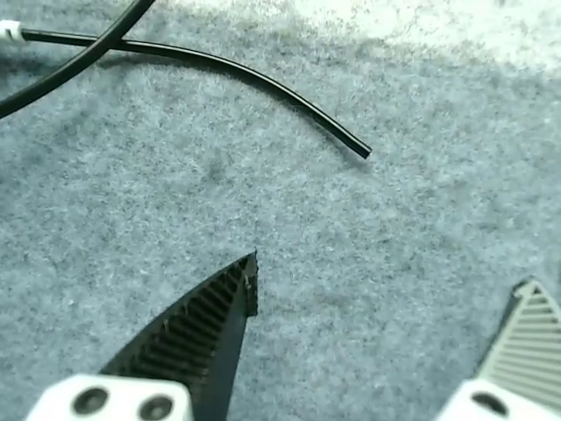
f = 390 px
Question: Looking at this photo, what's the depth of point (317, 19) (mm)? A rough figure will do.
Answer: 140 mm

Question: camera to point (518, 71) distance pls
Use mm. A rough figure will do.
Answer: 137 mm

Question: Need depth of point (285, 72) from the camera. Use mm. A rough figure will do.
Answer: 141 mm

Question: What's the distance from my viewpoint to point (103, 50) (mm)? A rough figure will do.
Answer: 133 mm

Question: What's the distance between point (308, 65) and point (131, 267) (mm)? A rough figure will do.
Answer: 97 mm

